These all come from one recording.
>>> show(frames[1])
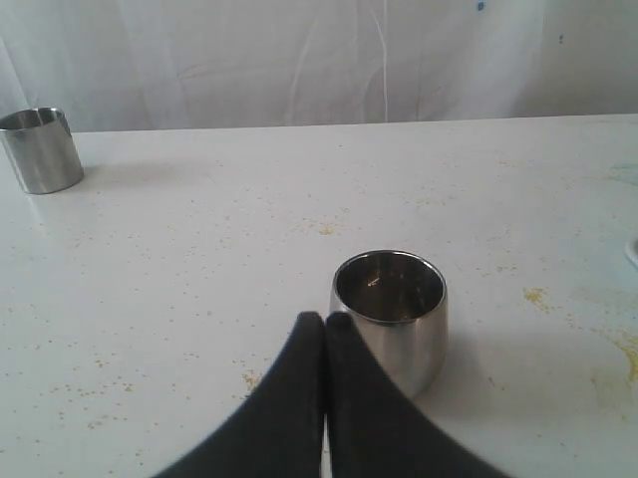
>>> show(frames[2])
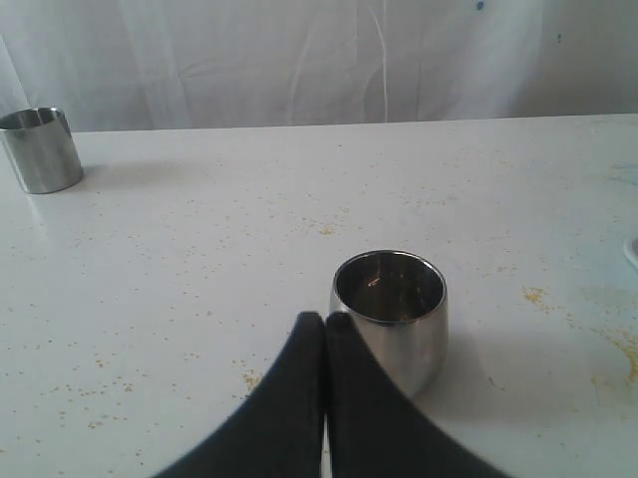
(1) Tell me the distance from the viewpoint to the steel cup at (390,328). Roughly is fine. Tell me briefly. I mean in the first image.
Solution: The depth is 0.27 m.
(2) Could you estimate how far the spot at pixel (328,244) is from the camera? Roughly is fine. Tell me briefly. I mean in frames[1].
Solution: Close to 0.45 m.
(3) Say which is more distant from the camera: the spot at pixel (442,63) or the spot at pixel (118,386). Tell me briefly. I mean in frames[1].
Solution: The spot at pixel (442,63), I'd say.
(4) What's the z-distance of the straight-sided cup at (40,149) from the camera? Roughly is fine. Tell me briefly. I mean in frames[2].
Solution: 0.54 m.
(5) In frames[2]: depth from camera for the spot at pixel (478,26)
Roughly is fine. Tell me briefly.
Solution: I'd say 0.71 m.
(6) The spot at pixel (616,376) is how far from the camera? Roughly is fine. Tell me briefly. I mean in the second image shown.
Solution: 0.32 m from the camera.
